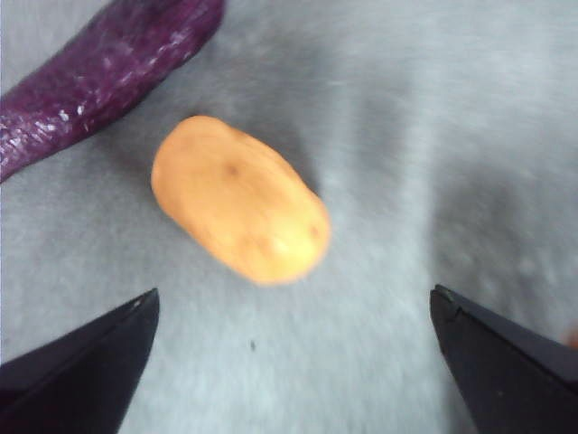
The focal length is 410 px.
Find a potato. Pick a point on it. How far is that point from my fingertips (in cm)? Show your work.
Where the fingertips would meet: pixel (295, 300), depth ≈ 13.3 cm
Potato: pixel (239, 198), depth ≈ 18.3 cm
Ahead = object depth − fingertip depth = 18.3 − 13.3 = 5.0 cm
Right of the fingertips ≈ -2.5 cm
Down from the fingertips ≈ -3.6 cm
Total distance = √(ahead² + right² + down²) = √(5.0² + (-2.5)² + (-3.6)²) = 6.6 cm
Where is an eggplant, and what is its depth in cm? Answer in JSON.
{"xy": [100, 78], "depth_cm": 19.5}
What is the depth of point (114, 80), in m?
0.197
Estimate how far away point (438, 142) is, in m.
0.279
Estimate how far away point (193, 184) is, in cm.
18.4
